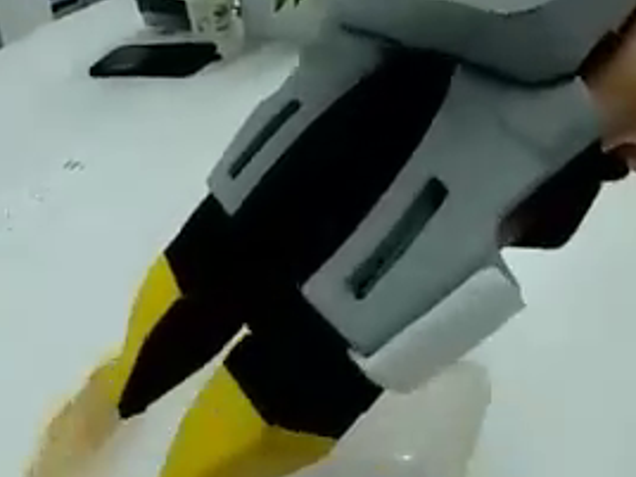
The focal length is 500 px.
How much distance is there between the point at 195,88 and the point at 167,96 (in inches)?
1.26

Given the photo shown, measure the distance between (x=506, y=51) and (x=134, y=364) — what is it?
11.9cm

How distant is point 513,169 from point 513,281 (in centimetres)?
1.9

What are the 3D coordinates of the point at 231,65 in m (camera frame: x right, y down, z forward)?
(-0.104, -0.208, 0.571)

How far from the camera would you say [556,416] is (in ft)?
0.701

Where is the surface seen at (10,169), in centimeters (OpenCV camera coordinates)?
(-29.4, -7.2, 41.5)

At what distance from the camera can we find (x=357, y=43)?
0.124 metres

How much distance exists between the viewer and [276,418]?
0.301 feet

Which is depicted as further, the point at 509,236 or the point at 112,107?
the point at 112,107

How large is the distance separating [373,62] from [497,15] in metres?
0.050

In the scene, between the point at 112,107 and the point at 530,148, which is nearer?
the point at 530,148

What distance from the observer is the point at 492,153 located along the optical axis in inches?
3.37

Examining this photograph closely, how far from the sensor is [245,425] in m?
0.094

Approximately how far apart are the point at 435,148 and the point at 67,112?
1.719 ft

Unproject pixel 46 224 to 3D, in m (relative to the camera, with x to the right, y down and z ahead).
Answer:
(-0.207, -0.015, 0.344)

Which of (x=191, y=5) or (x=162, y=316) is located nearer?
(x=162, y=316)

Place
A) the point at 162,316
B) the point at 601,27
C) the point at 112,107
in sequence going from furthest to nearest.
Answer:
the point at 112,107 → the point at 162,316 → the point at 601,27

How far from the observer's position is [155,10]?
2.258 ft

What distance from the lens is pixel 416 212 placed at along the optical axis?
0.304ft

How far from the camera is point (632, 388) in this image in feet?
0.725

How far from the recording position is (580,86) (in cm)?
7.8

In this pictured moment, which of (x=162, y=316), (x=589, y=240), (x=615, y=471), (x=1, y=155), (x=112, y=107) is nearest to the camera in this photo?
(x=162, y=316)

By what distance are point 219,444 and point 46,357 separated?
203mm
